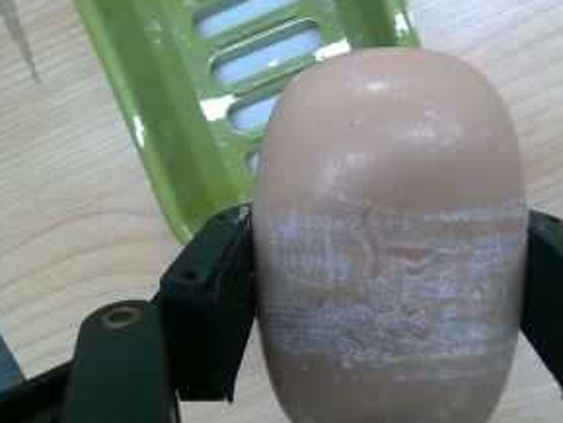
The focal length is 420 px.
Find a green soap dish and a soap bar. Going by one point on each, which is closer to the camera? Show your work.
Green soap dish: at (203, 55), depth ≈ 15.0 cm
Soap bar: at (392, 213), depth ≈ 7.4 cm
Compare the depths: 7.4 < 15.0
Closer: soap bar
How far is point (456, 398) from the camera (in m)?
0.08
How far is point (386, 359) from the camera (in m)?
0.08
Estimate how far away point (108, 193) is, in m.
0.17
